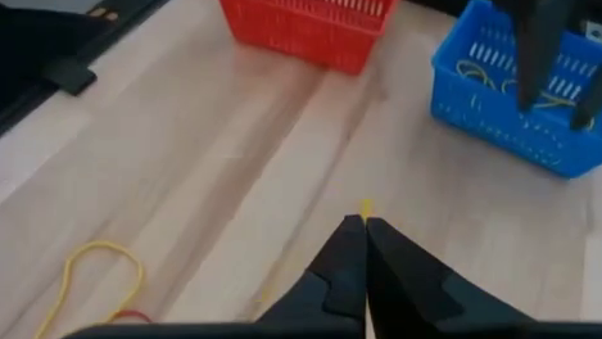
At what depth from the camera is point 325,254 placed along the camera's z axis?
0.270ft

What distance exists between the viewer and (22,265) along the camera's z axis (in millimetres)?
263

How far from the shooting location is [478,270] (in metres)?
0.273

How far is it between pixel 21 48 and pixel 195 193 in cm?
23.0

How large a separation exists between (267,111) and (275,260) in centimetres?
13.0

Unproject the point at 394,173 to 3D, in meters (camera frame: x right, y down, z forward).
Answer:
(0.072, 0.003, 0.314)

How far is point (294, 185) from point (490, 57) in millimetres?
227

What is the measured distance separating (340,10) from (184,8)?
0.156m

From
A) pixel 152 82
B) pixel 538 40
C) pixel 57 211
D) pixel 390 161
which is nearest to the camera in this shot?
pixel 538 40

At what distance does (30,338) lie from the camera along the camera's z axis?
24.0cm

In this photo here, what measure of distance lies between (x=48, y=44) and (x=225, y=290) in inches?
11.49

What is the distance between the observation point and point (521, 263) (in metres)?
0.277

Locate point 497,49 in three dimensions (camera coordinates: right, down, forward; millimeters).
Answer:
(181, -110, 370)

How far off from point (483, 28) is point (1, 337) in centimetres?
41.7

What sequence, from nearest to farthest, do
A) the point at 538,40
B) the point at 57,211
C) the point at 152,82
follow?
the point at 538,40
the point at 57,211
the point at 152,82

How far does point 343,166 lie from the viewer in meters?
0.317

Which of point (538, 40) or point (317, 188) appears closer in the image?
point (538, 40)

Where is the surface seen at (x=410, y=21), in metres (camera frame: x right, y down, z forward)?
(0.114, -0.155, 0.427)

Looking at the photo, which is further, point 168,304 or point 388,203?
point 388,203

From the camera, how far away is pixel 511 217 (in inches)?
11.69

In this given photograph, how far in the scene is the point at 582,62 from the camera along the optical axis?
13.41 inches

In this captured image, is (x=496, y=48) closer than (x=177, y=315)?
No

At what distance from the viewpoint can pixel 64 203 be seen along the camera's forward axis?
11.35 inches
